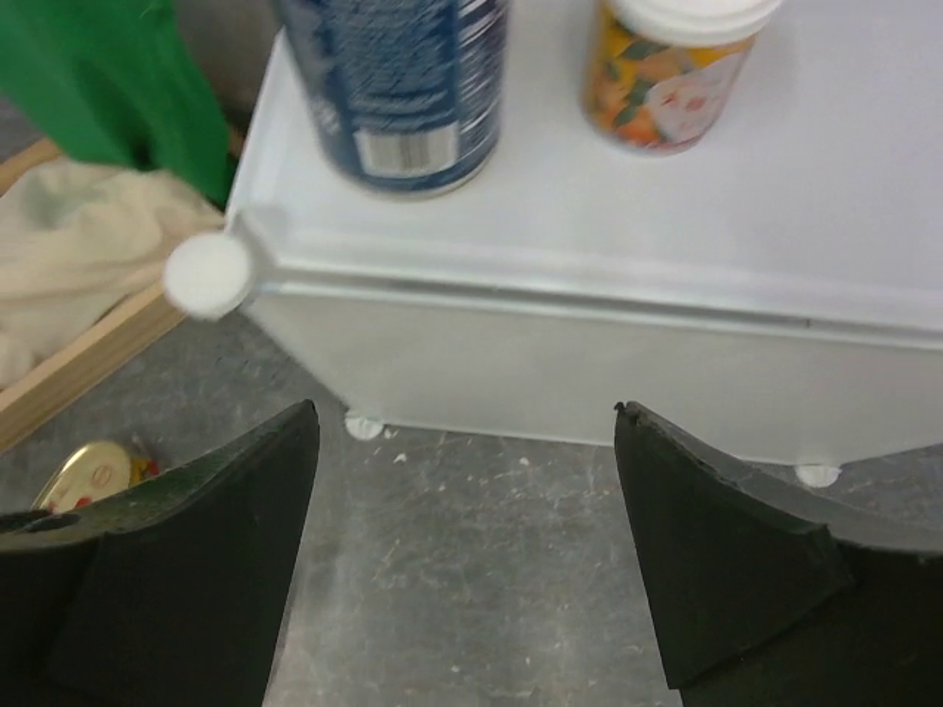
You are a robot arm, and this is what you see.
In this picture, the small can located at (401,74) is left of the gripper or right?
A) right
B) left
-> B)
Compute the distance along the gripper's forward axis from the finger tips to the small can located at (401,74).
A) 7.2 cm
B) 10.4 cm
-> B)
